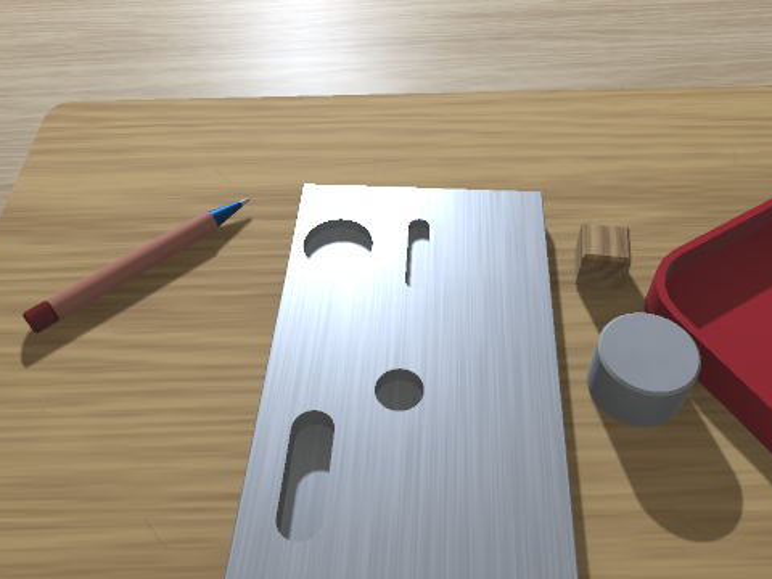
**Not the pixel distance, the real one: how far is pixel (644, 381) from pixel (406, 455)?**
approx. 8.8 centimeters

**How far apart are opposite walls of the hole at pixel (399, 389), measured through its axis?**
approx. 1.8 centimeters

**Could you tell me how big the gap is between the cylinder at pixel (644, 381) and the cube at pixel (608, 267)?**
approx. 2.9 centimeters

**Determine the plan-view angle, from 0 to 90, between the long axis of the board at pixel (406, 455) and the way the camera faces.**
approx. 5 deg

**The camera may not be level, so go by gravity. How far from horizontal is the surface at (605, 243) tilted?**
approx. 0 deg

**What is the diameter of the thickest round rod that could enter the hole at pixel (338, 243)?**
approx. 3.0 centimeters

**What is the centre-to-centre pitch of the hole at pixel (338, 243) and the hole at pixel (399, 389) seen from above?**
approx. 7.8 centimeters

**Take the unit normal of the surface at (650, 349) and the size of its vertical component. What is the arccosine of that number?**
approx. 0 deg

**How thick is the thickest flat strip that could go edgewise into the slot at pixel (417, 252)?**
approx. 0.9 centimeters

